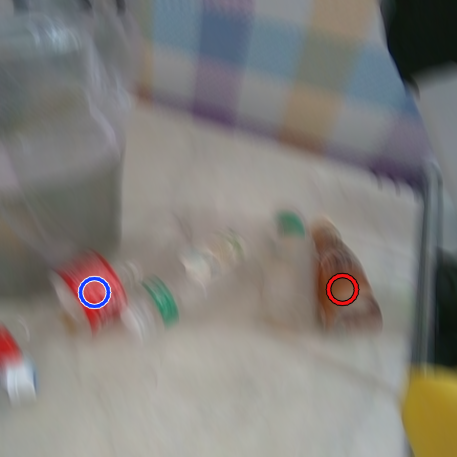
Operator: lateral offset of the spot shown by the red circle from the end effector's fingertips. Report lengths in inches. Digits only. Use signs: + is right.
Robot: +6.1
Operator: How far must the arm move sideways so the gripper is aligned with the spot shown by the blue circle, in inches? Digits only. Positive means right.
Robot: -3.6
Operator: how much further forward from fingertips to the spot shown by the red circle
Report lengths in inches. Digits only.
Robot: 11.3
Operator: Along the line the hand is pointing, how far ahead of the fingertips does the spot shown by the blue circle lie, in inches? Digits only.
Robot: 10.4
